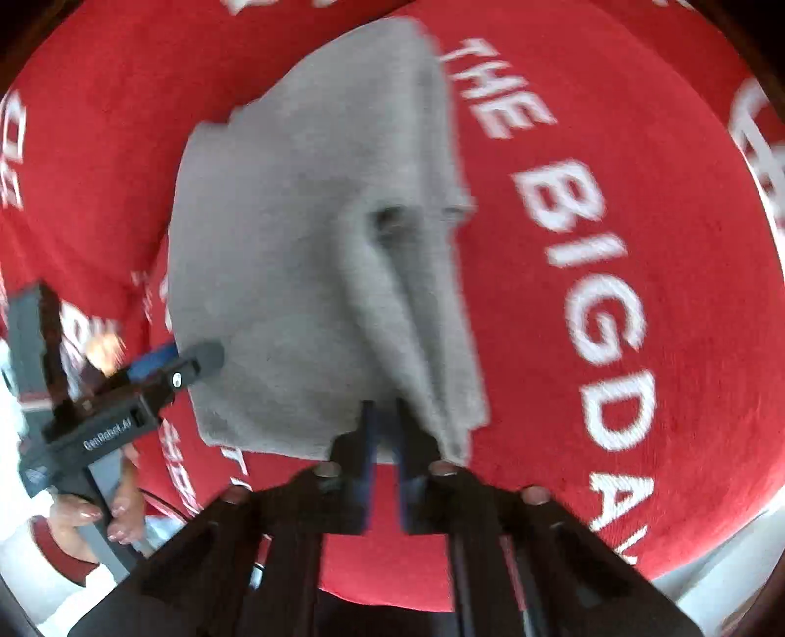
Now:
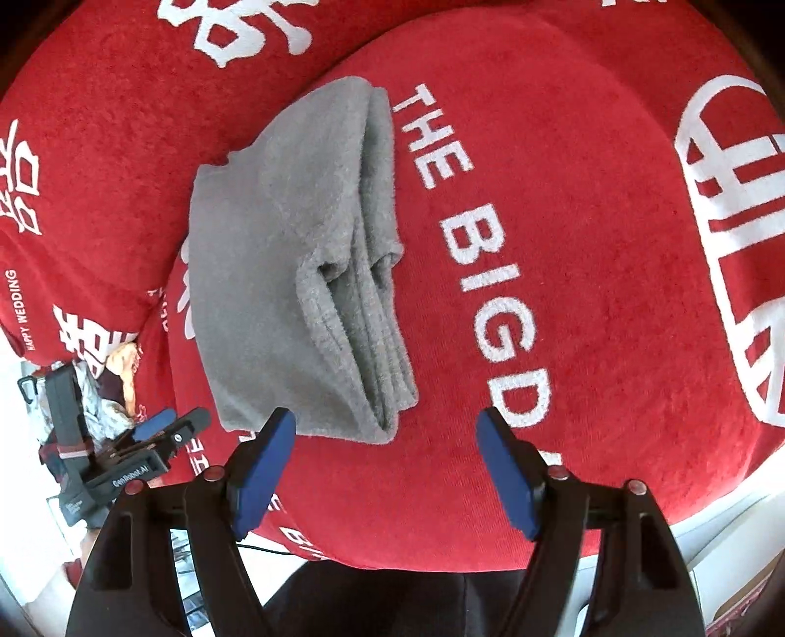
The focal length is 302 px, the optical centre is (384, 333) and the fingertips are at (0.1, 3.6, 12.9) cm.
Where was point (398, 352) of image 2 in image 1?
[466, 346]
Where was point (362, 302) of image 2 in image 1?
[427, 270]
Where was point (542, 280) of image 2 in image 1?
[652, 259]
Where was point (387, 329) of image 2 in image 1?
[455, 311]
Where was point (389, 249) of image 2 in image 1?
[457, 202]
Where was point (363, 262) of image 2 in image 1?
[427, 215]
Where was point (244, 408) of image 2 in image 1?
[234, 418]
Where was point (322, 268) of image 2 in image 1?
[377, 215]
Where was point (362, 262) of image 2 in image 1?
[426, 215]
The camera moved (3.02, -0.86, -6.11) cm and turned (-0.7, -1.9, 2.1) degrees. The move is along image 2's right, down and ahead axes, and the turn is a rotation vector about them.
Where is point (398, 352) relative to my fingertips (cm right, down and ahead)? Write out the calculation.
In image 1: (466, 346)
Lens distortion: small
With the camera's turn undone = (466, 346) rotated by (0.7, 1.9, -2.1) degrees = (477, 339)
Disparity in x = 477 - 398 = 79 px
Pixels from centre = 477 - 384 = 93 px
Depth = (focal length * move right - pixels from centre * move ahead) / disparity = (302 * 3.02 - 93 * (-6.11)) / 79 = (912.04 - (-568.23)) / 79 = 1480.27 / 79 = 18.7 cm
Right of the camera = (x - centre x) * depth / focal length = (398 - 384) * 18.7 / 302 = 0.9 cm
Down from the camera = (y - centre y) * depth / focal length = (352 - 333) * 18.7 / 302 = 1.2 cm
From the fingertips = (right, down, depth) - fingertips = (0.9, 1.2, 18.7) - (0.1, 3.6, 12.9) = (0.8, -2.4, 5.8) cm
Between the fingers? no
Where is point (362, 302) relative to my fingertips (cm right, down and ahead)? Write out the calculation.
In image 1: (427, 270)
Lens distortion: small
With the camera's turn undone = (427, 270) rotated by (0.7, 1.9, -2.1) degrees = (435, 264)
Disparity in x = 435 - 362 = 73 px
Pixels from centre = 435 - 384 = 51 px
Depth = (focal length * move right - pixels from centre * move ahead) / disparity = (302 * 3.02 - 51 * (-6.11)) / 73 = (912.04 - (-311.61)) / 73 = 1223.65 / 73 = 16.8 cm
Right of the camera = (x - centre x) * depth / focal length = (362 - 384) * 16.8 / 302 = -1.2 cm
Down from the camera = (y - centre y) * depth / focal length = (302 - 333) * 16.8 / 302 = -1.7 cm
From the fingertips = (right, down, depth) - fingertips = (-1.2, -1.7, 16.8) - (0.1, 3.6, 12.9) = (-1.3, -5.3, 3.9) cm
Between the fingers? no
